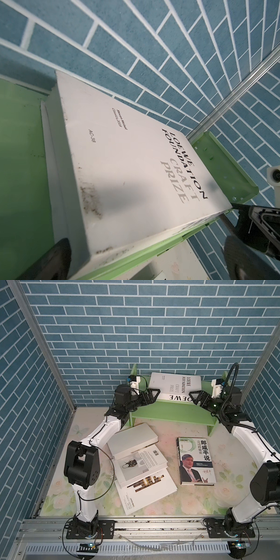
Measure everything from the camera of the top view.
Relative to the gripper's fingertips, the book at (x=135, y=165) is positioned 0.4 inches to the left, 0.2 inches up and 3.0 inches forward.
